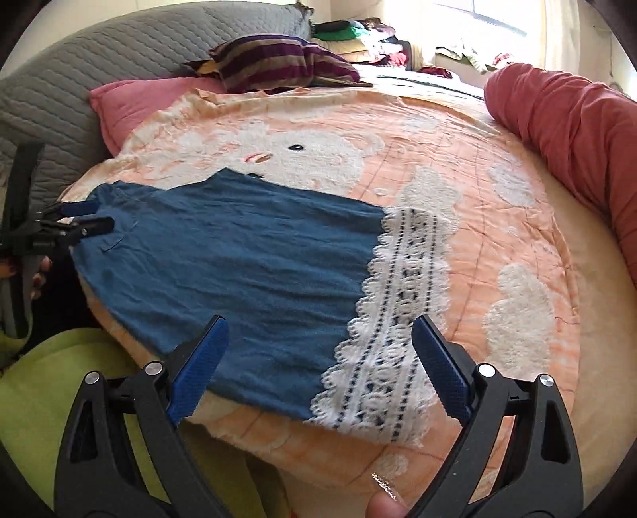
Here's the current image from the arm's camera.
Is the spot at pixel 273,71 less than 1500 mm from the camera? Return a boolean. True
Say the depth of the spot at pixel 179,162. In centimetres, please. 42.2
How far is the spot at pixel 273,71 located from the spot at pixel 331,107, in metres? 0.321
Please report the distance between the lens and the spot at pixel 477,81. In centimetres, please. 165.4
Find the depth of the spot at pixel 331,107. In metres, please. 0.558
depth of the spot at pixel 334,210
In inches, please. 9.6
